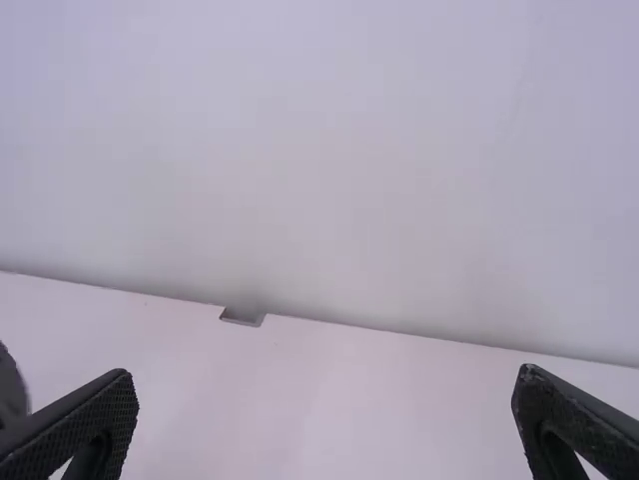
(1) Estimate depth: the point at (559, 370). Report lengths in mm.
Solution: 495 mm
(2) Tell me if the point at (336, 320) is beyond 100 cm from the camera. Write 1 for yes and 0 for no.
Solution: 0
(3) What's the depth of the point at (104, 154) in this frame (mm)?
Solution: 543 mm
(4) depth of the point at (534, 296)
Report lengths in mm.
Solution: 504 mm
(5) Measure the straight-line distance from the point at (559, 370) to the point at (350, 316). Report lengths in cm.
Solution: 28.0 cm
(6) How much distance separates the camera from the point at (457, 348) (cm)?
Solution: 52.9 cm
